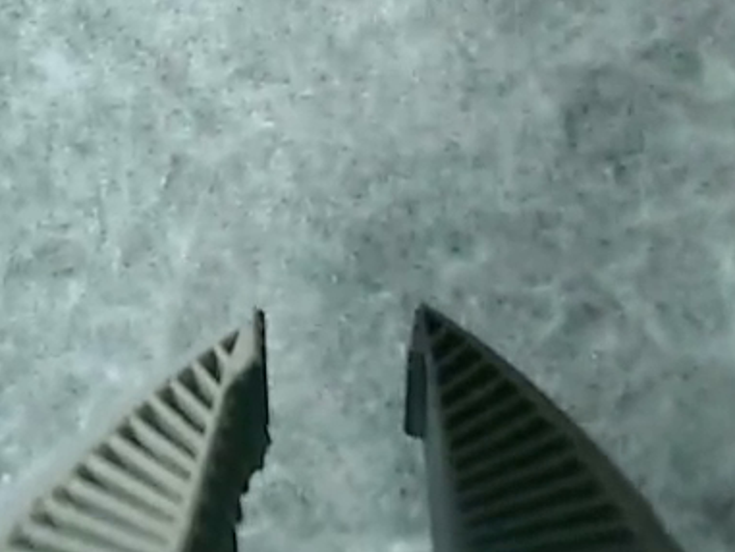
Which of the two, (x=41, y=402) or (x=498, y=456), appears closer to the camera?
(x=498, y=456)

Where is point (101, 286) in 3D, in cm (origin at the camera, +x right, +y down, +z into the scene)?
(-4.6, 0.2, 15.0)

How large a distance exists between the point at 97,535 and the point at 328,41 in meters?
0.09

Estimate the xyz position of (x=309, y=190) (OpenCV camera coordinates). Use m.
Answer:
(-0.010, -0.015, 0.148)

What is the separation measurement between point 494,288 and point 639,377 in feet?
0.09

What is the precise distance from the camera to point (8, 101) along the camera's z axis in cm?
15.2

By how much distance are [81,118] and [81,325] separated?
0.118 ft

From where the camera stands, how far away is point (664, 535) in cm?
9.0

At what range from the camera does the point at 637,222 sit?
143 mm

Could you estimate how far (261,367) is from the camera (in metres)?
0.12

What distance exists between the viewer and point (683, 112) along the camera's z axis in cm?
14.3

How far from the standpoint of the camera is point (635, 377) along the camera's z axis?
0.14 meters

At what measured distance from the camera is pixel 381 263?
14.6 cm

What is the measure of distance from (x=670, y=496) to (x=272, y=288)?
7.3cm

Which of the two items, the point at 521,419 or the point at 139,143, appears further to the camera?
the point at 139,143

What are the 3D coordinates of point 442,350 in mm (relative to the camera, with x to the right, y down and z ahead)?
(11, 11, 124)

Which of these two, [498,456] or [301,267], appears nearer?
[498,456]

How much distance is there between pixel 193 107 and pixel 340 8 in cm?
3.0

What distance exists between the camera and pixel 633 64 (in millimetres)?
144

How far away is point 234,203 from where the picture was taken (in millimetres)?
149

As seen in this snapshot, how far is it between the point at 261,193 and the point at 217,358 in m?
0.04
